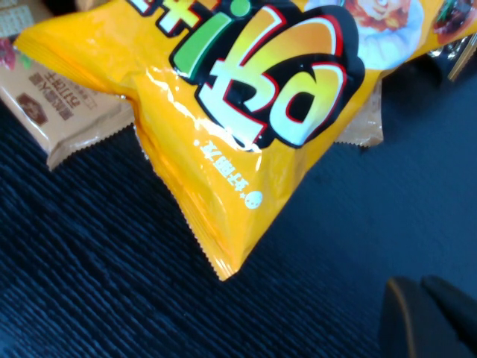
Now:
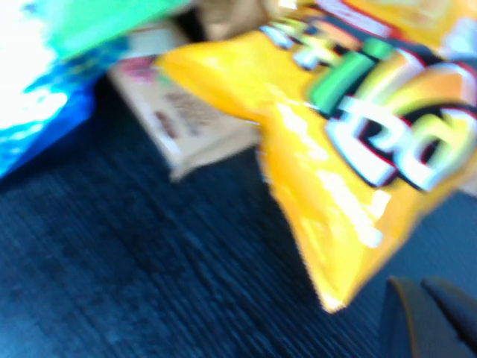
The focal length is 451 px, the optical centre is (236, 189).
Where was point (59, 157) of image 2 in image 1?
out of view
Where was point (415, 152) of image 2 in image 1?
[285, 109]
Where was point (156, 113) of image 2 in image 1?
[20, 98]
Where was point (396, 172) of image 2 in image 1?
[268, 132]
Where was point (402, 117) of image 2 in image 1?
[269, 75]
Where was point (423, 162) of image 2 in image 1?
[294, 118]
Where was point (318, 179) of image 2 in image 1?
[196, 147]
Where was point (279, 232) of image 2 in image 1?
[171, 209]
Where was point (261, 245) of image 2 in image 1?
[154, 224]
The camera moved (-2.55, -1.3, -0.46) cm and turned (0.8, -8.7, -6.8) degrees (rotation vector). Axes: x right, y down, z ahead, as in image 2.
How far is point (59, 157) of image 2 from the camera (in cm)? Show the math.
Same point in image 1: out of view, so can't triangulate
Depth by eye ~ 27.4 cm
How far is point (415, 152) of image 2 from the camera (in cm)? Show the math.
Same point in image 1: (285, 109)
Lens distortion: small
Without the rotation = (285, 109) rotated by (-0.8, 8.7, 6.8) degrees = (365, 124)
Disparity in x = 365 - 415 = -50 px
Pixels from centre = 365 - 236 = 129 px
Depth = (focal length * move right - pixels from centre * move ahead) / disparity = (451 * (-2.55) - 129 * (-0.46)) / (-50) = (-1150.05 - (-59.34)) / (-50) = -1090.71 / (-50) = 21.8 cm
